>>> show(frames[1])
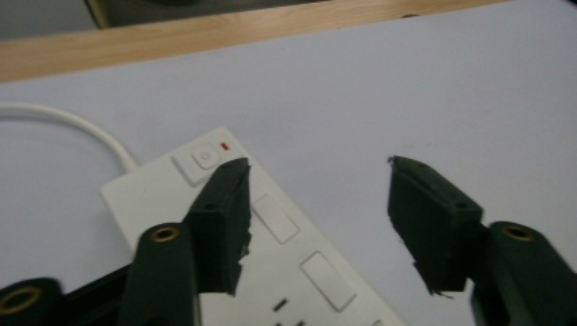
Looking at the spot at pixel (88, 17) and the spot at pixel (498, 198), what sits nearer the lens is the spot at pixel (498, 198).
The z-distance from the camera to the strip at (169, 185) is 17.3 centimeters.
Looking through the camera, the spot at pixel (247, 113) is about 24.7 centimeters away.
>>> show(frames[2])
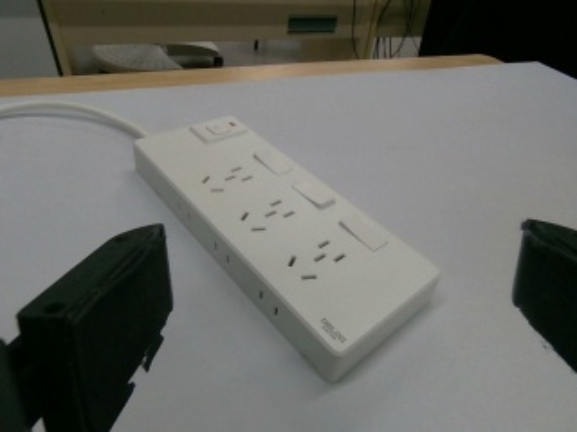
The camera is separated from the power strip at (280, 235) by 22.6 centimeters.
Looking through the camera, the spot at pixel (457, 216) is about 29.5 centimeters away.
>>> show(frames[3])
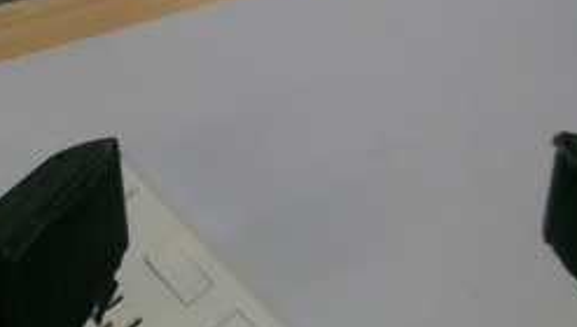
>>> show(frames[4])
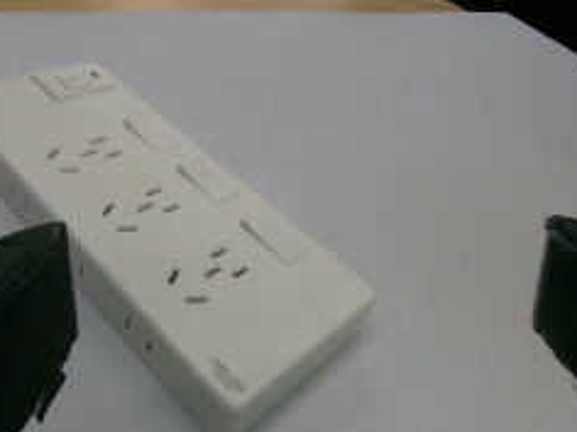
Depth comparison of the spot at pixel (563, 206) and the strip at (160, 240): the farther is the spot at pixel (563, 206).
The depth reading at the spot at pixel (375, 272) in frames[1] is 18.2 centimeters.
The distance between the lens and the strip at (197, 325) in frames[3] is 19.9 centimeters.
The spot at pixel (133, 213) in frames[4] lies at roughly 22.0 centimeters from the camera.
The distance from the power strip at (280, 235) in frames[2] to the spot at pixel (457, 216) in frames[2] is 15.0 centimeters.
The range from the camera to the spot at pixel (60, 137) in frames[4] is 24.4 centimeters.
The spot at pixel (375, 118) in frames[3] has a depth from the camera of 30.9 centimeters.
